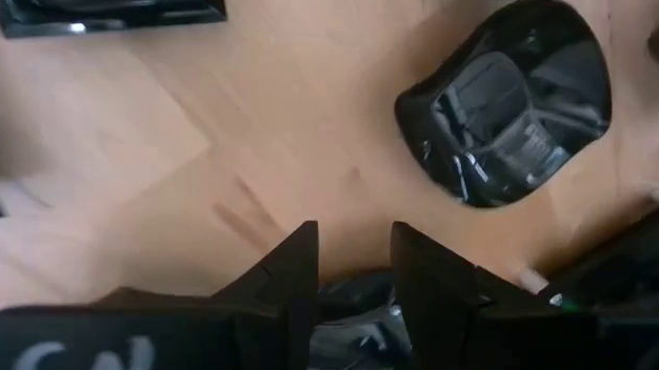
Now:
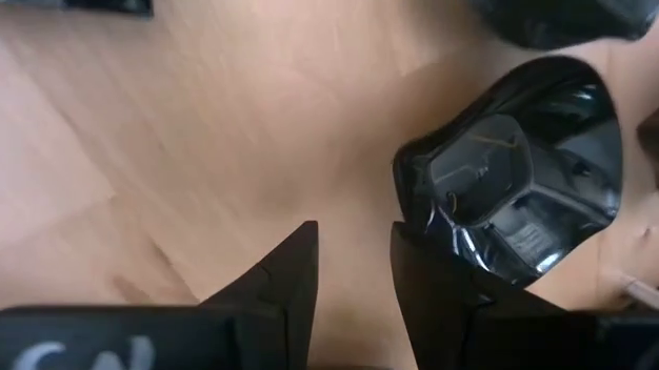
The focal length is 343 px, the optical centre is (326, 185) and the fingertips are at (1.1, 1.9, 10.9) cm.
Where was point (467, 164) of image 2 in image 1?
[467, 98]
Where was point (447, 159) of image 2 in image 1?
[446, 97]
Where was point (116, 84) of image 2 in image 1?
[204, 69]
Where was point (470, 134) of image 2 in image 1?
[465, 73]
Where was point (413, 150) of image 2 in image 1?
[409, 96]
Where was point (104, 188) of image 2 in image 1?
[202, 142]
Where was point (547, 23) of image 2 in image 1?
out of view
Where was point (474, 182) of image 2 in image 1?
[474, 112]
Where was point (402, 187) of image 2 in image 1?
[404, 127]
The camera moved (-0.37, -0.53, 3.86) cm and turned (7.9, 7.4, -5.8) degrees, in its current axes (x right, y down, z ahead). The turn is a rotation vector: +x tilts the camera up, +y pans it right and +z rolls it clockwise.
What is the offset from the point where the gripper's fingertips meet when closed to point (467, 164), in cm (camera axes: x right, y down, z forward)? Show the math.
Match in image 1: (467, 98)
Lens distortion: small
With the camera's turn undone = (467, 98) rotated by (-7.9, -7.4, 5.8) degrees = (420, 161)
Shift in x = 420 - 467 = -47 px
Pixels from centre = 420 - 326 = 94 px
Depth = (focal length × move right - pixels from centre × move ahead) / shift = (343 × (-0.37) - 94 × 3.86) / (-47) = (-126.91 - 362.84) / (-47) = -489.75 / (-47) = 10.4 cm
Right of the camera = (x - centre x) × depth / focal length = (467 - 326) × 10.4 / 343 = 4.3 cm
Down from the camera = (y - centre y) × depth / focal length = (164 - 185) × 10.4 / 343 = -0.6 cm
Offset = (right, down, depth) - fingertips = (4.3, -0.6, 10.4) - (1.1, 1.9, 10.9) = (3.2, -2.5, -0.5) cm
Between the fingers? no
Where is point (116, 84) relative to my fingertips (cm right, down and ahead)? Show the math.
Match in image 1: (204, 69)
Lens distortion: small
With the camera's turn undone = (204, 69) rotated by (-7.9, -7.4, 5.8) degrees = (168, 101)
Shift in x = 168 - 116 = 52 px
Pixels from centre = 168 - 326 = -158 px
Depth = (focal length × move right - pixels from centre × move ahead) / shift = (343 × (-0.37) - (-158) × 3.86) / 52 = (-126.91 - (-609.88)) / 52 = 482.97 / 52 = 9.3 cm
Right of the camera = (x - centre x) × depth / focal length = (116 - 326) × 9.3 / 343 = -5.7 cm
Down from the camera = (y - centre y) × depth / focal length = (84 - 185) × 9.3 / 343 = -2.7 cm
Offset = (right, down, depth) - fingertips = (-5.7, -2.7, 9.3) - (1.1, 1.9, 10.9) = (-6.8, -4.6, -1.6) cm
Between the fingers? no
